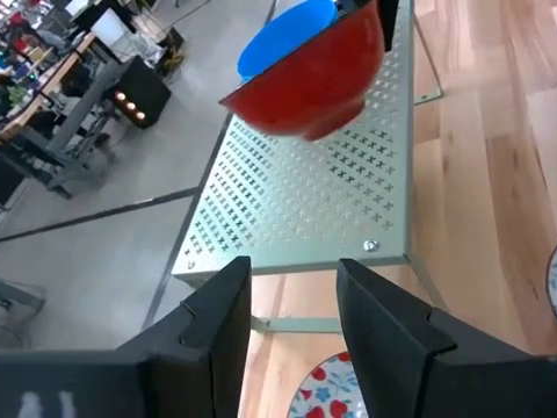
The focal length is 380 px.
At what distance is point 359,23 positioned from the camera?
21.0cm

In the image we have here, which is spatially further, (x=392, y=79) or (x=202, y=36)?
(x=202, y=36)

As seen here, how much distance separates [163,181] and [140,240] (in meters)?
0.535

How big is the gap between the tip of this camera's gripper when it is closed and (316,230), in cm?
17.6

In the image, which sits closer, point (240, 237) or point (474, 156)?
point (240, 237)

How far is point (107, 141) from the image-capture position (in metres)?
3.940

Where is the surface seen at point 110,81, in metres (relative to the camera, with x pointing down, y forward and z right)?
(-1.184, 3.439, -1.565)

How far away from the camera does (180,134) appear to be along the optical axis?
3076 mm

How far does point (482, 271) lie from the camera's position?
33.9cm

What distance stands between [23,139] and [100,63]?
1.104 metres

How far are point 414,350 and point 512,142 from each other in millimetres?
408

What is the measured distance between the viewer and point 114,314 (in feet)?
6.791

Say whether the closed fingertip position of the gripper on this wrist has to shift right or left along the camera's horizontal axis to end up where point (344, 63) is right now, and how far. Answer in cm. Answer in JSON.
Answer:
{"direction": "right", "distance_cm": 3.1}

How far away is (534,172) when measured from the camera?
0.363 m

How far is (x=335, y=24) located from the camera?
0.670 feet

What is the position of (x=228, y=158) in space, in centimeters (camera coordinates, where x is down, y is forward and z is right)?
(-5.6, 41.5, -5.6)

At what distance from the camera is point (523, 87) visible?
42.7cm

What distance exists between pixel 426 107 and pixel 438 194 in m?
0.147

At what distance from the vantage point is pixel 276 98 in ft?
0.732

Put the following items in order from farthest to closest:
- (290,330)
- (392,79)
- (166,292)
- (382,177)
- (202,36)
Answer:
(202,36), (166,292), (290,330), (392,79), (382,177)

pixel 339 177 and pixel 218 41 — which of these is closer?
pixel 339 177

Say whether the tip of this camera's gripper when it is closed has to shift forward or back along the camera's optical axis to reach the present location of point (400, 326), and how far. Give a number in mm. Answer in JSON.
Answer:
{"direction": "back", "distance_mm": 41}

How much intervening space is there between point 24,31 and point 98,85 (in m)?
0.719

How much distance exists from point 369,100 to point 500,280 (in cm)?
19.2

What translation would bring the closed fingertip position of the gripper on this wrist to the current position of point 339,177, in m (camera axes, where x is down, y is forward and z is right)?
(-0.045, 0.194, 0.042)

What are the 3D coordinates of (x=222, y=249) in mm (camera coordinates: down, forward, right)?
(35, 329, -50)

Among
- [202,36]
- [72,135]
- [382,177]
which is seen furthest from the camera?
[202,36]
